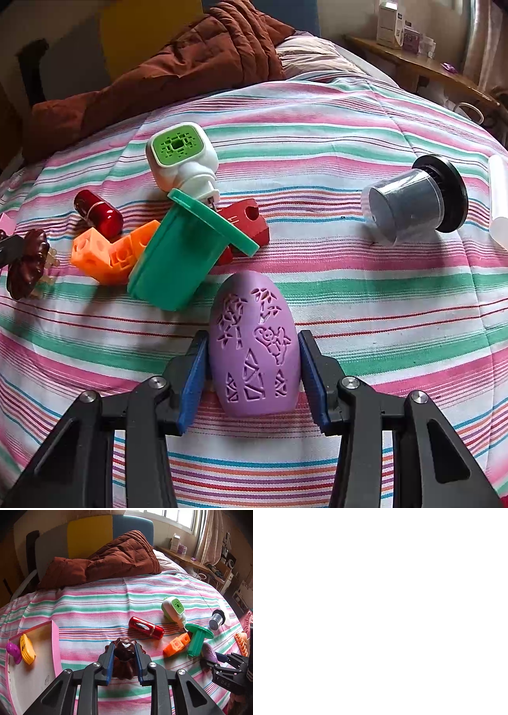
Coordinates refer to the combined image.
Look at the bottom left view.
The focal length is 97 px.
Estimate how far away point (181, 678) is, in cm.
5.4
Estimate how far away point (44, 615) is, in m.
0.203
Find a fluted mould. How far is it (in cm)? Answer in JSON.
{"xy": [125, 652], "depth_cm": 10.1}
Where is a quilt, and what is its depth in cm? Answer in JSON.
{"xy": [103, 562], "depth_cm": 26.9}
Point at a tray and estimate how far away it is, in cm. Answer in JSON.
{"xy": [54, 644], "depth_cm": 13.4}
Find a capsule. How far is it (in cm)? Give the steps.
Pixel: (146, 628)
Opposite edges: (129, 620), (163, 635)
Size in pixels = sqrt((163 - 129)**2 + (635 - 620)**2) = 37 px
Real size ~ 7.1 cm
Depth = focal length * real size / size in pixels = 97 * 7.1 / 37 = 18.6 cm
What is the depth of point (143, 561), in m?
0.323
